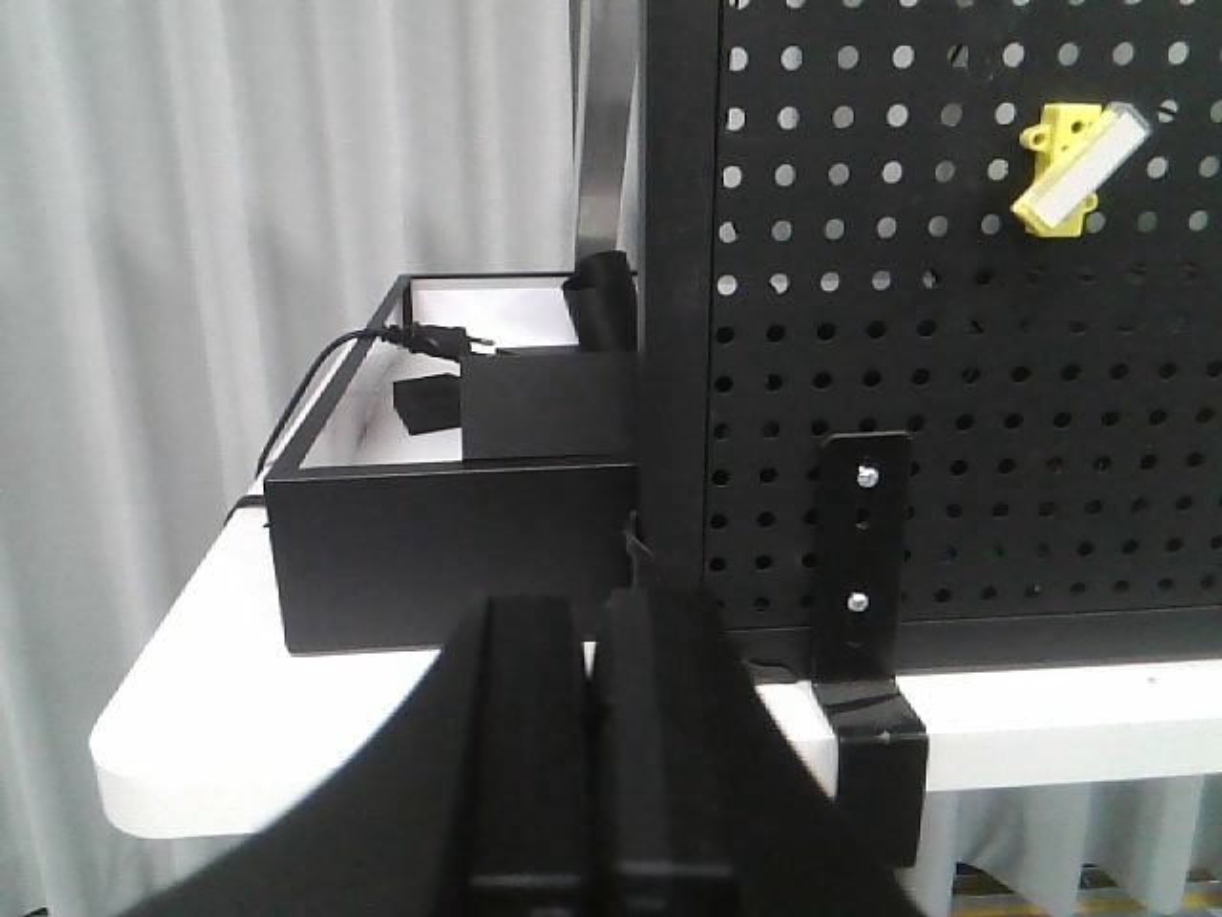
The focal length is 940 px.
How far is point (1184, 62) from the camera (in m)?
0.28
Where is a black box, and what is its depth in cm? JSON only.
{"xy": [461, 518], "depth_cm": 34.2}
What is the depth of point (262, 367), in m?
1.01
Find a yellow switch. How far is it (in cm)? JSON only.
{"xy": [1077, 155], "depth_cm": 26.9}
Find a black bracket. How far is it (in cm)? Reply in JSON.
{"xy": [869, 591], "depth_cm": 32.2}
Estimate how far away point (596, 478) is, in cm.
34.0
